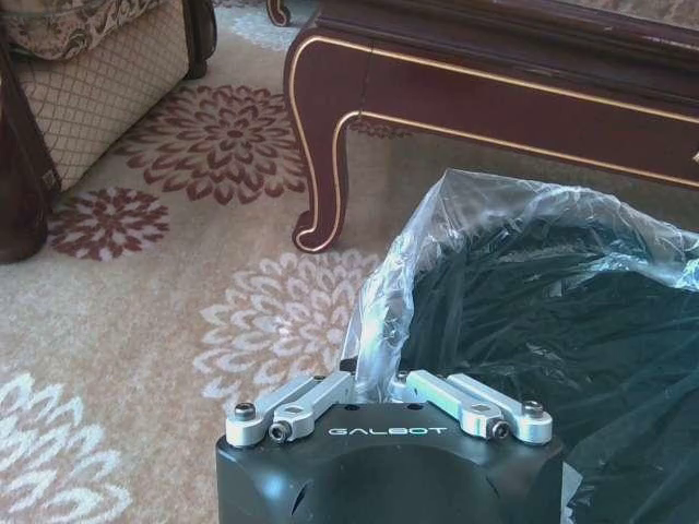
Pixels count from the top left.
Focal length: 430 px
The floral carpet located at column 142, row 306 and the dark wood table located at column 524, row 75 differ in depth, and the closer of them is the dark wood table.
Seen from the camera, the point at column 79, row 284 lies at a depth of 73.0 cm.
For the point at column 235, row 181 versus the point at column 381, row 110, closer to the camera is the point at column 381, row 110.
The range from the camera to the point at column 18, row 30 is 62.1 cm.
Measured from the camera, the point at column 51, row 380 is 61.1 cm away.
The direct distance between the floral carpet located at column 142, row 306 and the point at column 235, row 181 works out to 38.8 cm.
The segment joining the point at column 18, row 30 and the dark wood table located at column 524, row 75 has a length of 72.4 cm.
In camera coordinates, the point at column 237, row 290 has a depth of 77.4 cm.
